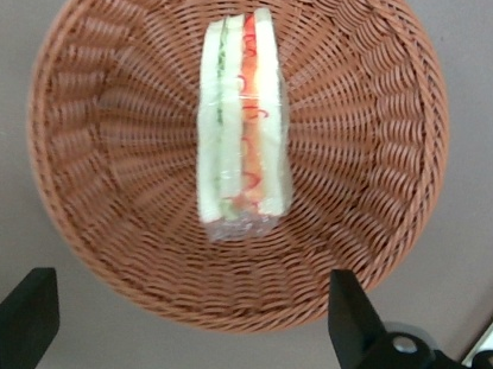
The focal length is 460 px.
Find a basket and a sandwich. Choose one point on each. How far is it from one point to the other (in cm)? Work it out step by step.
Basket: pixel (111, 146), depth ~ 37.1 cm
Sandwich: pixel (242, 118), depth ~ 27.4 cm
Difference in the image plane ~ 10.6 cm
Depth difference = 37.1 - 27.4 = 9.7 cm
Distance = sqrt(difference in the image plane**2 + depth difference**2) = sqrt(10.6**2 + 9.7**2) = 14.4 cm
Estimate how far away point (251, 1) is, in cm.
34.3
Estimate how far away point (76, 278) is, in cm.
41.0
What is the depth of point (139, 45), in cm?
35.5
